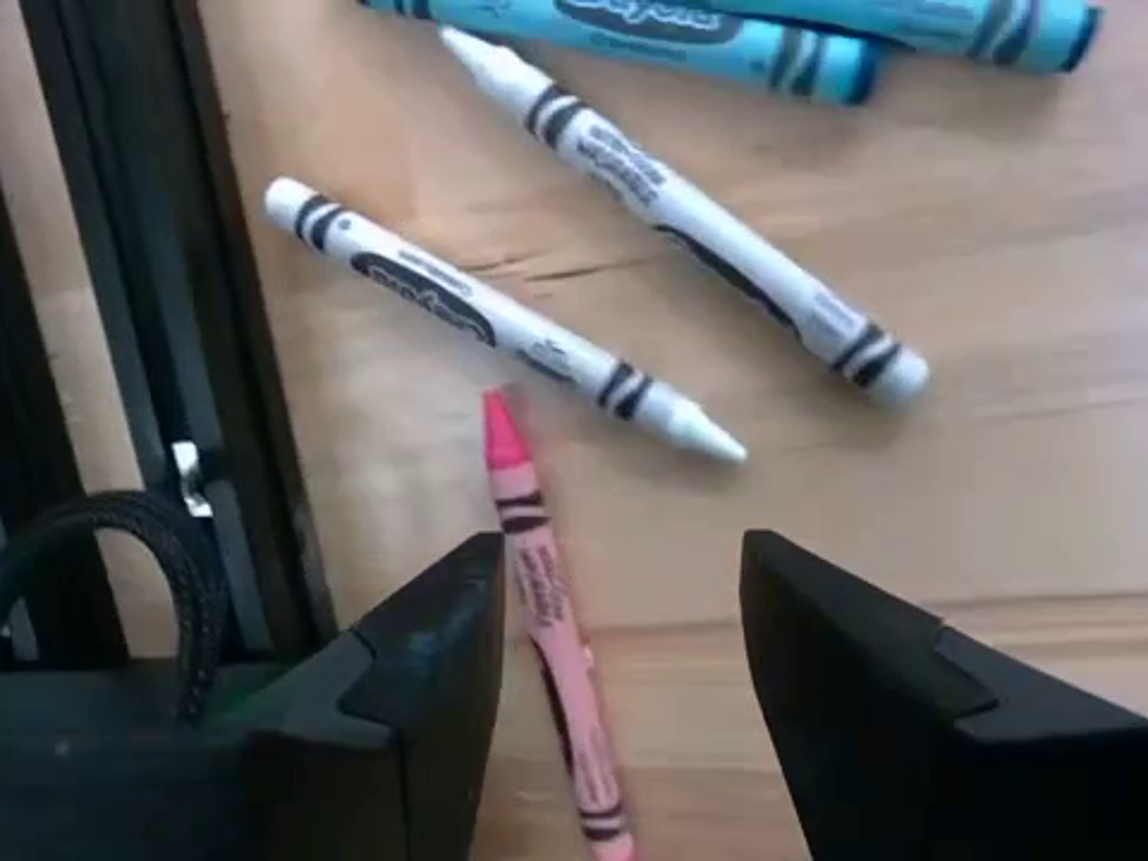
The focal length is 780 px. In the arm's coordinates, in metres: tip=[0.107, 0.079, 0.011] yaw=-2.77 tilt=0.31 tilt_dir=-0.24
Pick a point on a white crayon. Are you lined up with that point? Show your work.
White crayon: at (469, 307)
Going straight down, the gripper lands at: (654, 520)
Offset right in the image ≈ -0.031 m
Offset up in the image ≈ 0.037 m
Image right, in the arm's axes = (cos(yaw), sin(yaw)) = (cos(-2.77), sin(-2.77)) = (-0.932, -0.363)
Image up, in the arm's axes = (-sin(yaw), cos(yaw)) = (0.363, -0.932)
Move = offset right × image right + offset up × image up = -0.031 × (-0.932, -0.363) + 0.037 × (0.363, -0.932) = (0.042, -0.023) m
Goal = tip + move = (0.107, 0.079) + (0.042, -0.023) = (0.149, 0.056) m
Length of the move = √(0.042² + (-0.023)²) = 0.048 m
Lined up (within 0.02 m)? 0.048 ≥ 0.02, so no
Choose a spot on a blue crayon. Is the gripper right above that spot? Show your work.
Blue crayon: at (795, 60)
Going straight down, the gripper lands at: (654, 520)
Offset right in the image ≈ 0.020 m
Offset up in the image ≈ 0.071 m
Image right, in the arm's axes = (cos(yaw), sin(yaw)) = (cos(-2.77), sin(-2.77)) = (-0.932, -0.363)
Image up, in the arm's axes = (-sin(yaw), cos(yaw)) = (0.363, -0.932)
Move = offset right × image right + offset up × image up = 0.020 × (-0.932, -0.363) + 0.071 × (0.363, -0.932) = (0.007, -0.073) m
Goal = tip + move = (0.107, 0.079) + (0.007, -0.073) = (0.114, 0.006) m
Length of the move = √(0.007² + (-0.073)²) = 0.073 m
Lined up (within 0.02 m)? 0.073 ≥ 0.02, so no
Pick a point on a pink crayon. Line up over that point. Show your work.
Pink crayon: at (513, 474)
Going straight down, the gripper lands at: (654, 520)
Offset right in the image ≈ -0.025 m
Offset up in the image ≈ 0.009 m
Image right, in the arm's axes = (cos(yaw), sin(yaw)) = (cos(-2.77), sin(-2.77)) = (-0.932, -0.363)
Image up, in the arm's axes = (-sin(yaw), cos(yaw)) = (0.363, -0.932)
Move = offset right × image right + offset up × image up = -0.025 × (-0.932, -0.363) + 0.009 × (0.363, -0.932) = (0.027, 0.001) m
Goal = tip + move = (0.107, 0.079) + (0.027, 0.001) = (0.134, 0.080) m
Length of the move = √(0.027² + 0.001²) = 0.027 m
Lined up to begin with (within 0.02 m)? 0.027 ≥ 0.02, so no
